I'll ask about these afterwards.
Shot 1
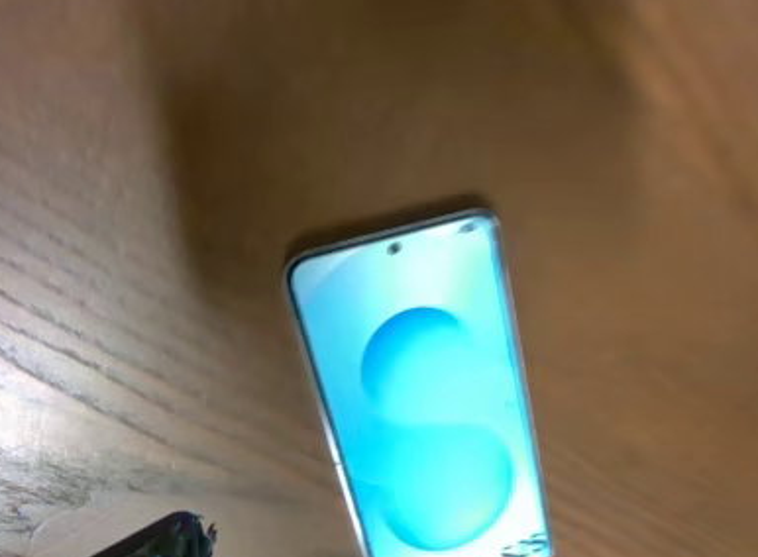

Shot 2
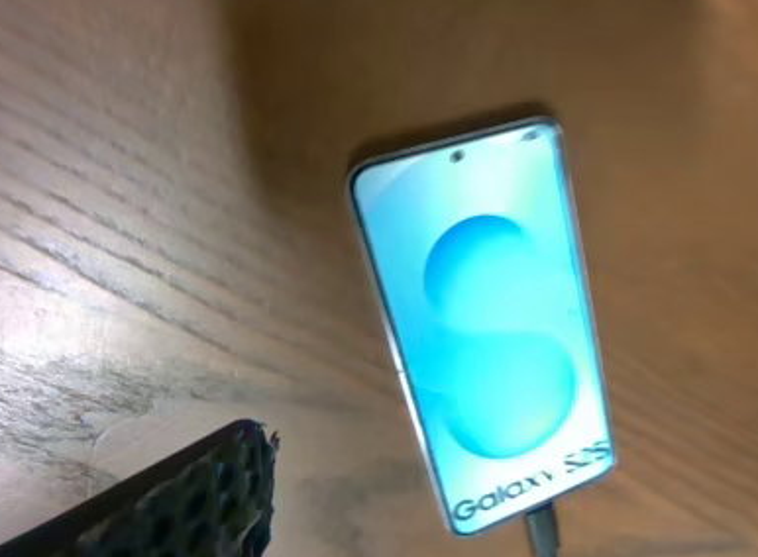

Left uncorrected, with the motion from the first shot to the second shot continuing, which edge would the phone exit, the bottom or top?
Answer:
top
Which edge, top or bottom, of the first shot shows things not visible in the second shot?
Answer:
top
